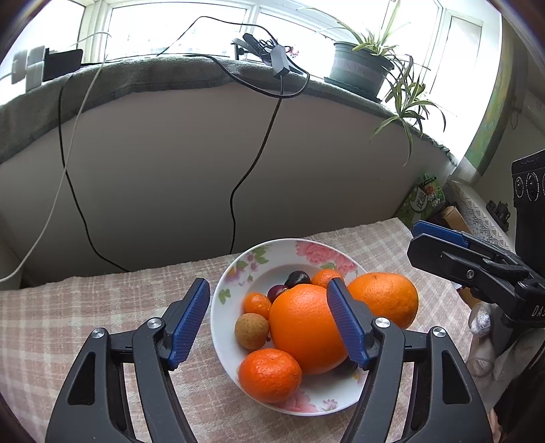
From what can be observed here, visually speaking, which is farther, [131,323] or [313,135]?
[313,135]

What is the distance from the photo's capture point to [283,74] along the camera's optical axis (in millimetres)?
215

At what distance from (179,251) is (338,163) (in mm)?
358

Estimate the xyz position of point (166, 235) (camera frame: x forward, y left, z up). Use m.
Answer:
(0.329, 0.176, -0.016)

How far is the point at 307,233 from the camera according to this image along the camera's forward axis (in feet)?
1.728

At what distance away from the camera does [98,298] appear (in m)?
0.151

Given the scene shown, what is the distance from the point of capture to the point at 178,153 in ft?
0.811

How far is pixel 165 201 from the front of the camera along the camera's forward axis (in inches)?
11.23

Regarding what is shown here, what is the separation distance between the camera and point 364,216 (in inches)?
24.57

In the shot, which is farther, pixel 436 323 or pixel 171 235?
pixel 171 235

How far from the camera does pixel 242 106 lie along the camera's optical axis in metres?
0.242

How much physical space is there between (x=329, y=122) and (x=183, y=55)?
0.255m

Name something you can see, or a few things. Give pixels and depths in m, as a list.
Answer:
- brown lychee (252, 331): 0.139 m
- checked cloth (102, 307): 0.147 m

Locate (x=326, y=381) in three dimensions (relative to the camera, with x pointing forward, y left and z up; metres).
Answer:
(0.139, -0.049, -0.132)

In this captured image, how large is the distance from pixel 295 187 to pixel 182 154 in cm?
21.9

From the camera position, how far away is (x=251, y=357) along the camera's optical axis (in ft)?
0.380

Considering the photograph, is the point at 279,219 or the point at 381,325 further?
the point at 279,219

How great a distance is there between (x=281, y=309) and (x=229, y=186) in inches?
9.03
